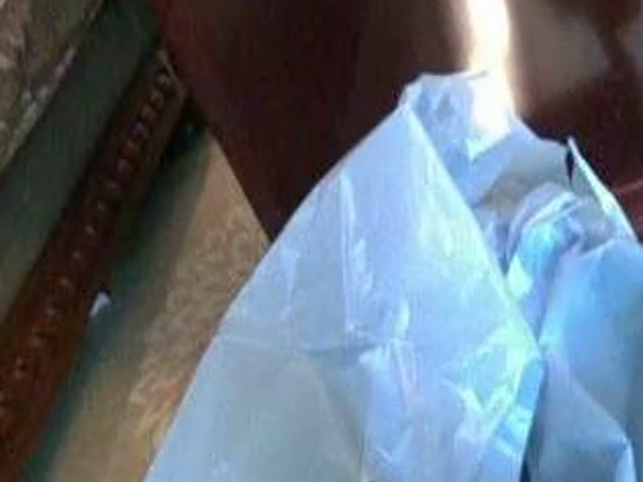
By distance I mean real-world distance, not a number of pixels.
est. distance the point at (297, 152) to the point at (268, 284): 39.7 centimeters
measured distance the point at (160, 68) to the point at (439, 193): 98.0 centimeters
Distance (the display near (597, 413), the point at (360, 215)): no display in view
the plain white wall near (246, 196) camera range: no plain white wall in this image
